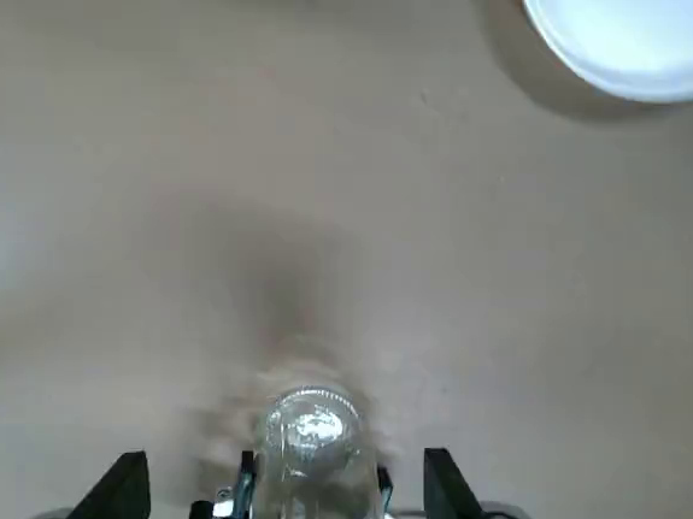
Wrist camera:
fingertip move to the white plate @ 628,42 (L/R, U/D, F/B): 0.186m to the right / 0.183m up / 0.131m forward
